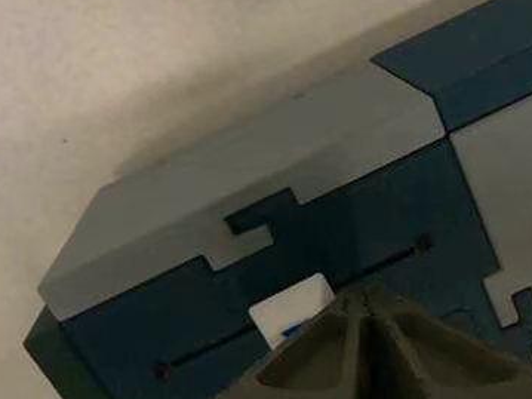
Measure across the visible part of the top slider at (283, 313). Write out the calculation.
True span ≈ 2.0 cm
Opposite edges: (258, 330), (330, 283)
Span in pixels = √((330 − 258)² + (330 − 283)²) = 86 px
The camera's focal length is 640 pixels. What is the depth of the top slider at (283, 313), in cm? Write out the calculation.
Distance = focal length × true span ÷ span in pixels = 640 × 2.0 ÷ 86 = 14.9 cm
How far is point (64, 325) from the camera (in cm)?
14.6
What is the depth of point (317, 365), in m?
0.097
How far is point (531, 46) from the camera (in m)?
0.141
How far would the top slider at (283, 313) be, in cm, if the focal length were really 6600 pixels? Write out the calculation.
Distance = focal length × true span ÷ span in pixels = 6600 × 2.0 ÷ 86 = 153.5 cm
